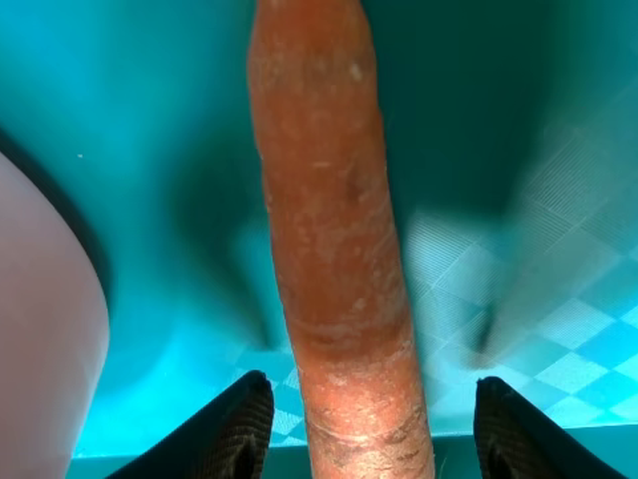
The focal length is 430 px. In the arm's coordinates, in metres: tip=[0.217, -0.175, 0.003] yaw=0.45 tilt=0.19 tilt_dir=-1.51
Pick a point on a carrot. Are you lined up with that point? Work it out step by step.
Carrot: pixel (313, 59)
Where the gripper would land: (373, 359)
Gap right in the picture ≈ -0.007 m
Gap up in the picture ≈ 0.071 m
Picture right, in the arm's axes = (cos(yaw), sin(yaw)) = (cos(0.45), sin(0.45)) = (0.900, 0.435)
Picture up, in the arm's axes = (-sin(yaw), cos(yaw)) = (-0.435, 0.900)
Move = gap right × picture right + gap up × picture up = -0.007 × (0.900, 0.435) + 0.071 × (-0.435, 0.900) = (-0.037, 0.061) m
Goal = tip + move = (0.217, -0.175) + (-0.037, 0.061) = (0.180, -0.114) m
Length of the move = √((-0.037)² + 0.061²) = 0.071 m
Lined up (within 0.02 m)? 0.071 ≥ 0.02, so no
